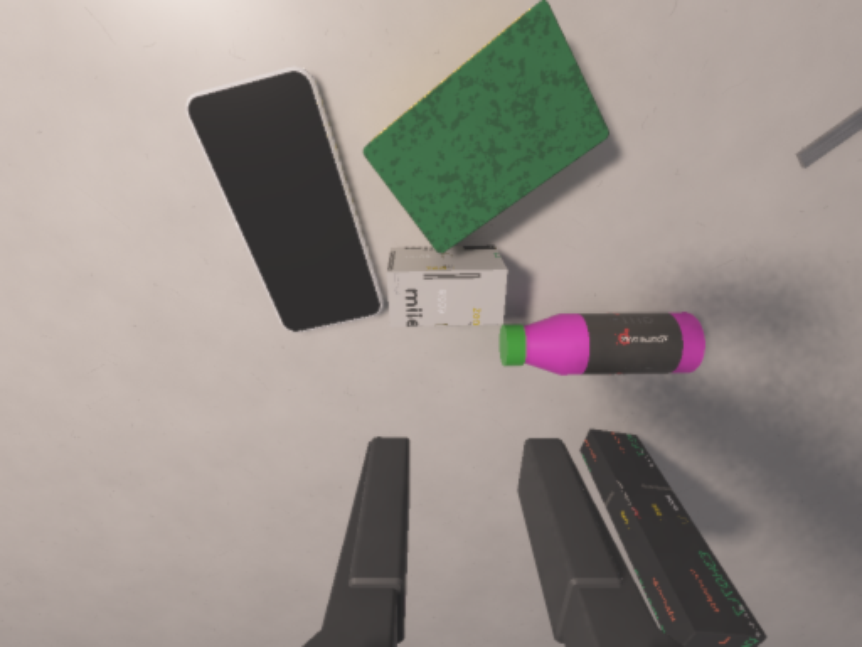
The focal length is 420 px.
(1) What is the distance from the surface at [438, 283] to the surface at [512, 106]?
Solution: Approximately 4.0 inches.
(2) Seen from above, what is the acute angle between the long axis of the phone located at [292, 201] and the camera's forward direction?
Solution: Approximately 10°.
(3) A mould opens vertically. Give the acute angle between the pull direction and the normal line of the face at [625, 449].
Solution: Approximately 90°.
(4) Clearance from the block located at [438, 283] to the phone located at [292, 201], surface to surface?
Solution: Approximately 0.3 inches.
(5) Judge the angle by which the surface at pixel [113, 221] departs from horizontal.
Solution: Approximately 0°.
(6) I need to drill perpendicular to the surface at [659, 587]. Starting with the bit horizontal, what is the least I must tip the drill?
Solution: Approximately 0°.
